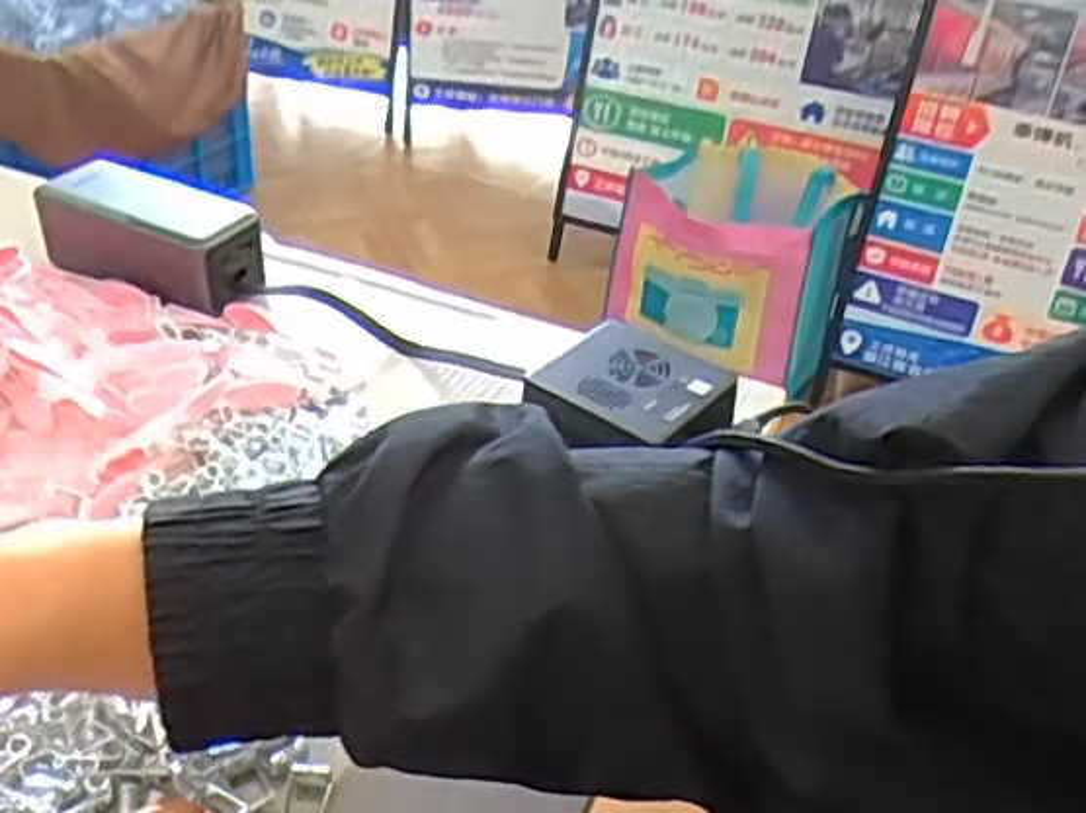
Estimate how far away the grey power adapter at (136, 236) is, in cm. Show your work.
Edges: (33, 197), (263, 269)
Real span ≈ 13.9 cm
Span in the image = √((263 − 33)² + (269 − 197)²) = 241 px
Focal length ≈ 1100 px
Distance from the camera = focal length × real span / span in the image = 1100 × 13.9 / 241 = 63.4 cm
